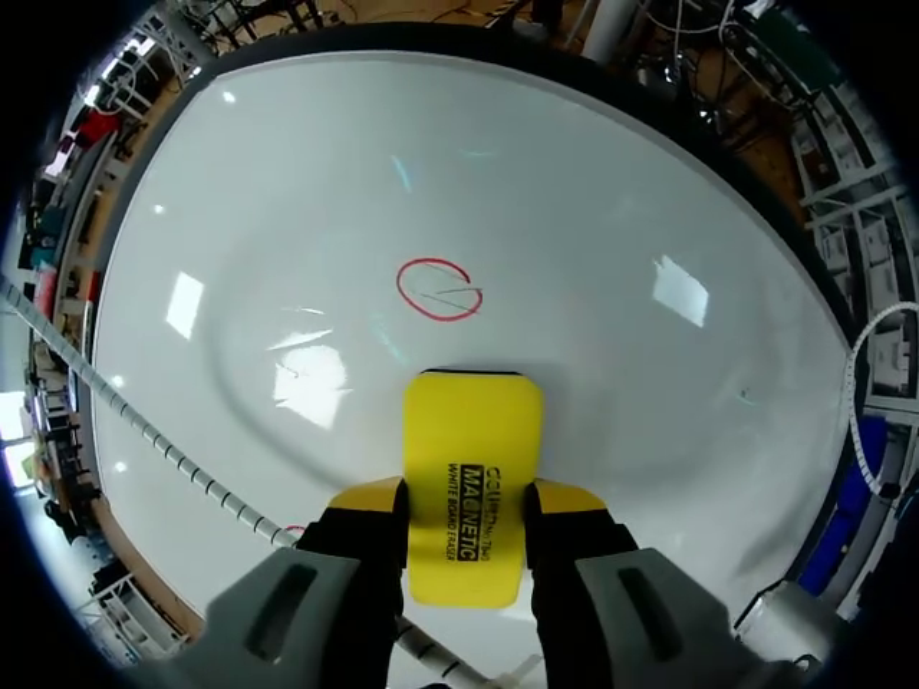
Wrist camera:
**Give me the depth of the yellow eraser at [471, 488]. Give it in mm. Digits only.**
107

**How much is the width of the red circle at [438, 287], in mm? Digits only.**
35

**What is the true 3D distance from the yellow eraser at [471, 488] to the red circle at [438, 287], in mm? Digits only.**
84

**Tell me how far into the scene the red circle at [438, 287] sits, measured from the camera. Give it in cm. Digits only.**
12.9

